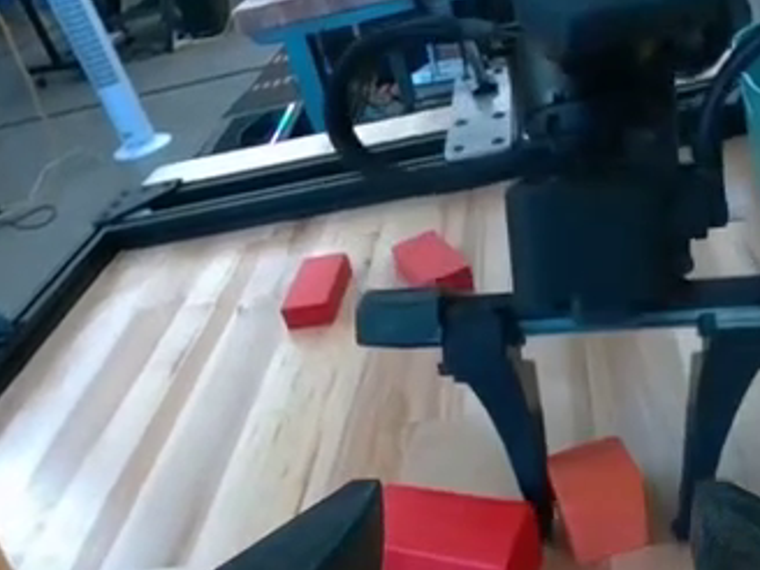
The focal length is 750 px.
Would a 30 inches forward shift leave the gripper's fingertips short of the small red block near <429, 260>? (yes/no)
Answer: no
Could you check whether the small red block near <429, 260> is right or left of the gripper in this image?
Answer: left
